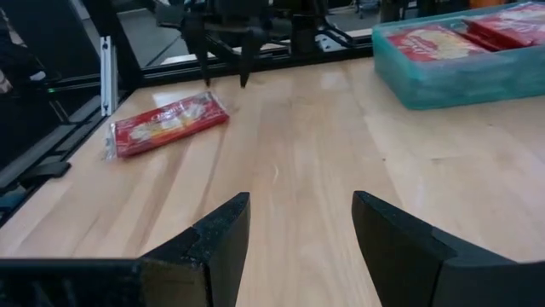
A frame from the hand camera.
Reading the photo left to right like a line of English text, do you come to the teal basket at (x=498, y=76) after or before the photo's centre?
(a) before
(b) after
Answer: b
Turning the photo 90 degrees so its right edge becomes the bottom, would the red popcorn packet at (x=142, y=132) be above or below the gripper?
(a) above
(b) below
Answer: a
